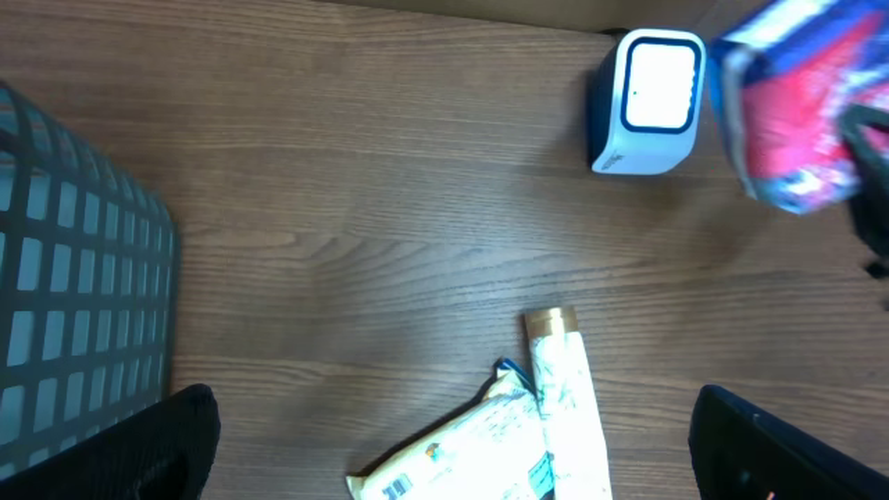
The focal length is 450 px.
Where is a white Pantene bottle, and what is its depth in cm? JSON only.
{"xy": [563, 381], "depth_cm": 40.6}
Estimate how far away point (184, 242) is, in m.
0.436
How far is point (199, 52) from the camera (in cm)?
46.2
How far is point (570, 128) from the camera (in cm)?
49.1
